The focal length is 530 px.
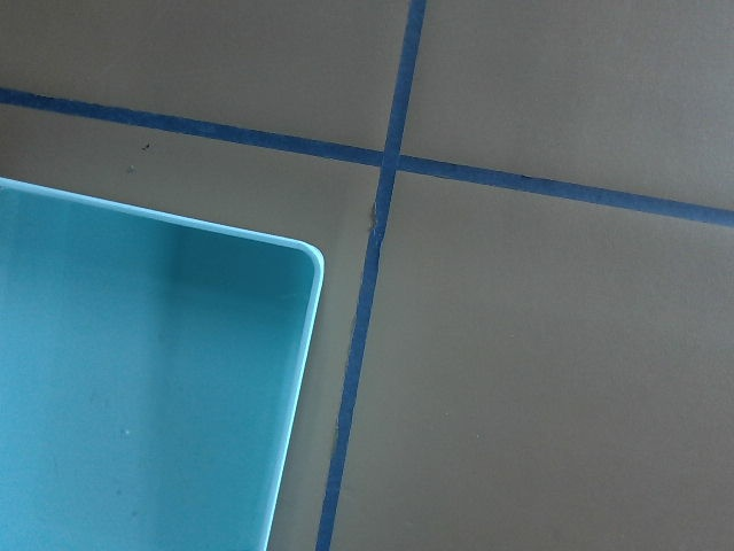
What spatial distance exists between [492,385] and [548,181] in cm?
14.1

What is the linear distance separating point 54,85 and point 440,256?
28.0cm

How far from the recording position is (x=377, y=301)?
359mm

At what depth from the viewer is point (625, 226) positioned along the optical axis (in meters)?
0.351

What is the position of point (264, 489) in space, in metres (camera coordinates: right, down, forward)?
(-0.073, 0.151, 0.371)

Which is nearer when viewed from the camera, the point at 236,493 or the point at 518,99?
the point at 518,99

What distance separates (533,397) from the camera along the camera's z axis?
1.193 ft

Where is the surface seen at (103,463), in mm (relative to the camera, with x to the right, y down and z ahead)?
(-185, 133, 371)

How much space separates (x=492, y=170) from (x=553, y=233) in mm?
58

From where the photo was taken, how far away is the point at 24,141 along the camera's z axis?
35.3 cm

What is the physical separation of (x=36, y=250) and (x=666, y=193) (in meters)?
0.423

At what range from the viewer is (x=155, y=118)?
1.149 feet

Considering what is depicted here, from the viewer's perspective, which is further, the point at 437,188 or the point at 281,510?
the point at 281,510

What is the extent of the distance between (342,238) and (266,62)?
0.124m

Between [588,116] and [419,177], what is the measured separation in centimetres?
11.6

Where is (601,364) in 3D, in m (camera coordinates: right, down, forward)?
(0.158, 0.062, 0.360)

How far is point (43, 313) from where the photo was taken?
36.2 centimetres

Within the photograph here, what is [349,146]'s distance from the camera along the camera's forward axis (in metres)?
0.349

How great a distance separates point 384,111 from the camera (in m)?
0.347

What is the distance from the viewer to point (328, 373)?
0.365 meters

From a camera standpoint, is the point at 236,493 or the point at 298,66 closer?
the point at 298,66
